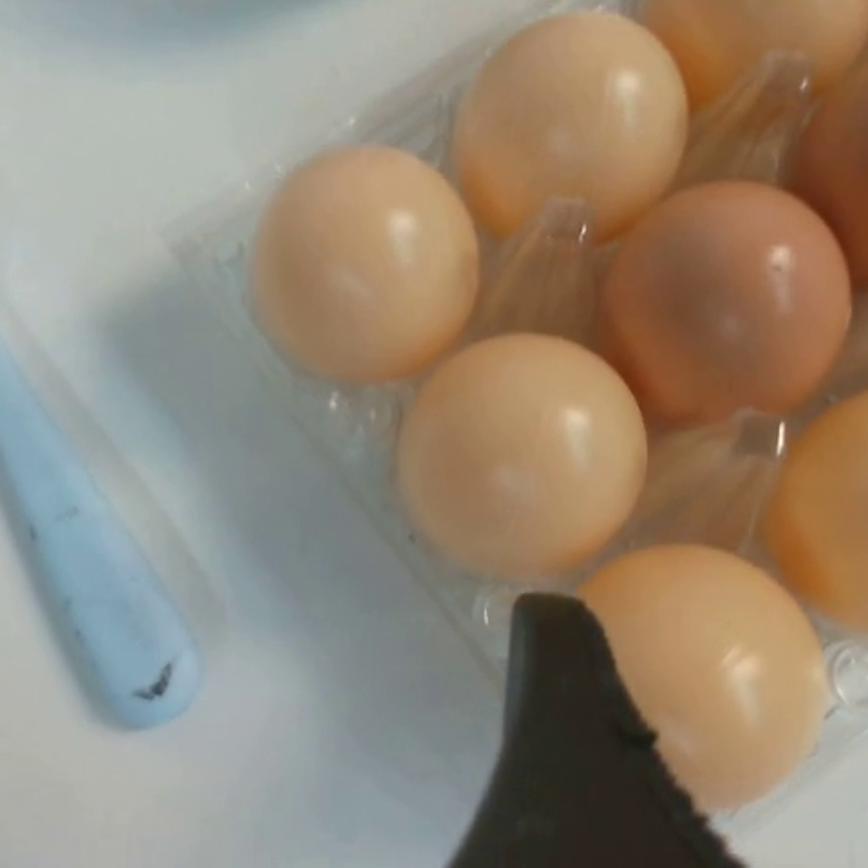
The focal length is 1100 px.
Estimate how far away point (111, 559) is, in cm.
24.0
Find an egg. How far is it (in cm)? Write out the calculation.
Position in the image: (367, 245)
Edge pixels: (365, 147), (365, 382)
Size in the image = 382 − 147 = 235 px
Real size ≈ 4.4 cm
Distance from the camera = focal length × real size / size in the image = 1100 × 4.4 / 235 = 20.6 cm
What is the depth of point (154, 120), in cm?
28.1
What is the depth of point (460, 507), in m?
0.195
